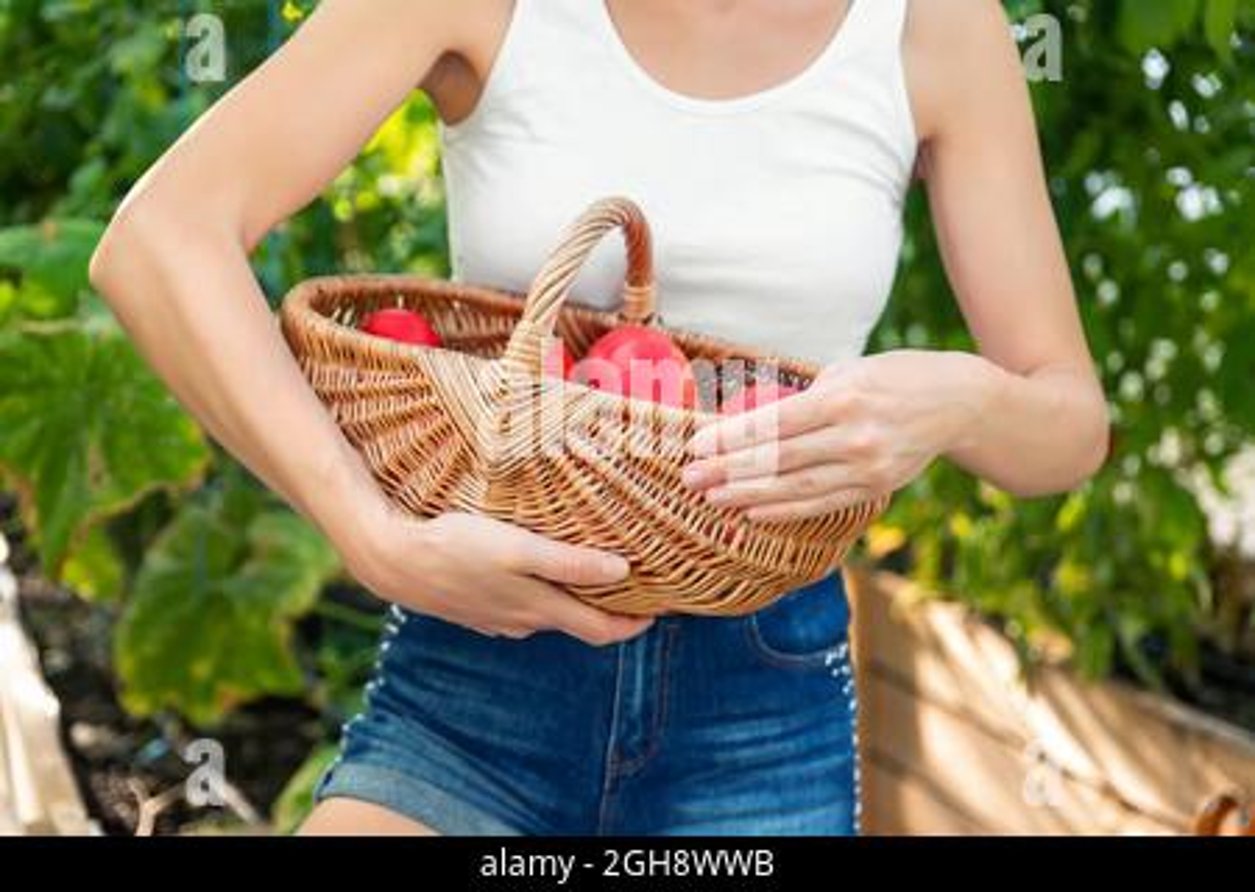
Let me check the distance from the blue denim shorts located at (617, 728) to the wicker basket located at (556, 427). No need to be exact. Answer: 0.3 m
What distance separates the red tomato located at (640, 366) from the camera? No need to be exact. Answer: 2.2 m
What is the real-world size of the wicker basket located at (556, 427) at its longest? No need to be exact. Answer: 0.4 m
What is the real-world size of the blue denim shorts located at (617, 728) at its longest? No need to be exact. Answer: 0.3 m
